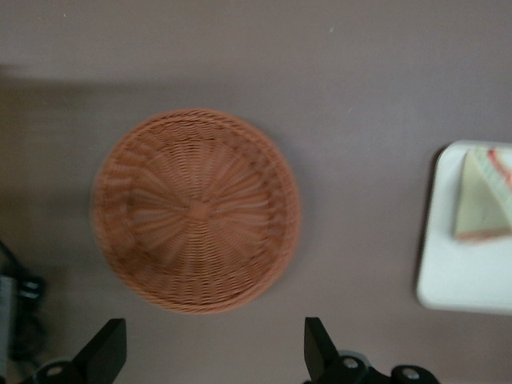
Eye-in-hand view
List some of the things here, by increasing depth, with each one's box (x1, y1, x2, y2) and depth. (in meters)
1. brown wicker basket: [94, 110, 300, 314], 0.482 m
2. white square plate: [417, 141, 512, 314], 0.507 m

